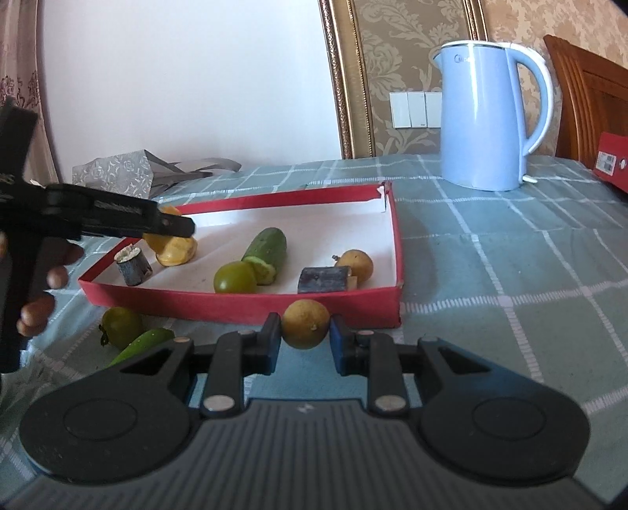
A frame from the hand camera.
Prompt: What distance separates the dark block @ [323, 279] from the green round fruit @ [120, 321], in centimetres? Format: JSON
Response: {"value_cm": 16.1}

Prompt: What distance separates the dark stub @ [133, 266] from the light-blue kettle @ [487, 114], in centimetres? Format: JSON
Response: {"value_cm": 50.0}

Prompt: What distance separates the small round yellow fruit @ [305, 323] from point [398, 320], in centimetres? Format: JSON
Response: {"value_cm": 8.1}

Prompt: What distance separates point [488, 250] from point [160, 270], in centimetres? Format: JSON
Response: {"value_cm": 34.4}

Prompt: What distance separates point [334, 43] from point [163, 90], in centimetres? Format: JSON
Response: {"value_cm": 56.7}

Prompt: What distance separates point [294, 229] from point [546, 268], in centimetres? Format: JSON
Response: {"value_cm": 27.0}

